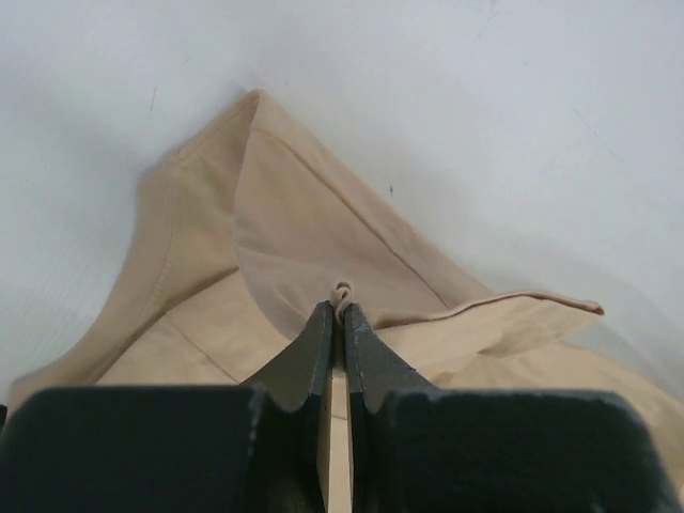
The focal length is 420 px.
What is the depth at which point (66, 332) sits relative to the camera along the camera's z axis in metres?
0.272

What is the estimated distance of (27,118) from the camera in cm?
25.5

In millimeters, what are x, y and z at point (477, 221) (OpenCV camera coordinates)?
(115, -36, 364)

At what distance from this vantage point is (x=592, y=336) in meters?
0.424

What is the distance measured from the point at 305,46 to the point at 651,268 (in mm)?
415

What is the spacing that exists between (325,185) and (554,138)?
227 mm

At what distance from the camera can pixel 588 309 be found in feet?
0.955

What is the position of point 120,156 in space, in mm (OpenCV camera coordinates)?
(-147, -70, 273)

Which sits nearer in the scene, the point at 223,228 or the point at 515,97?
the point at 223,228

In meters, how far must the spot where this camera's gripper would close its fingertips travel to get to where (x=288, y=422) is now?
0.105

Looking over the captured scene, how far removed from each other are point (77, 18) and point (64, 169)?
0.093m

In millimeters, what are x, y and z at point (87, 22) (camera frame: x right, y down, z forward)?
(-162, -151, 260)

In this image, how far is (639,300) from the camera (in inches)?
17.35

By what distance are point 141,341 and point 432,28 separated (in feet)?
1.059

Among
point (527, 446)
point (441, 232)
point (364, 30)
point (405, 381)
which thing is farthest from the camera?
point (441, 232)

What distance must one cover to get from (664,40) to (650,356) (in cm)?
32.8

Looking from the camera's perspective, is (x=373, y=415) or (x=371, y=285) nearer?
(x=373, y=415)

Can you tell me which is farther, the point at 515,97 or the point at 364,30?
the point at 515,97

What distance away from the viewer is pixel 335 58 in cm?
31.1

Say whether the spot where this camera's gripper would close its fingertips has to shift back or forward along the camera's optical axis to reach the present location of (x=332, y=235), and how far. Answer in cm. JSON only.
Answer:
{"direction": "forward", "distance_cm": 16.2}

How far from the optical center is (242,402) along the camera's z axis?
0.110ft

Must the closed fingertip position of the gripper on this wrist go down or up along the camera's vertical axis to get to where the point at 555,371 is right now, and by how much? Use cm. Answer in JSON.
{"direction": "down", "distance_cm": 8.1}

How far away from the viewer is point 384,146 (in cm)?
33.0

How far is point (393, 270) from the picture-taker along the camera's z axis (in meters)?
0.327

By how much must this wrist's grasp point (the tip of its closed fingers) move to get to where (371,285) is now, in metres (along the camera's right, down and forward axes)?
(0.021, 0.000, 0.162)

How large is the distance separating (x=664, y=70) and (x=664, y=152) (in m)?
0.081

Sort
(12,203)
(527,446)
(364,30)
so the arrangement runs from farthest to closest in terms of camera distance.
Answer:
(364,30) > (12,203) > (527,446)
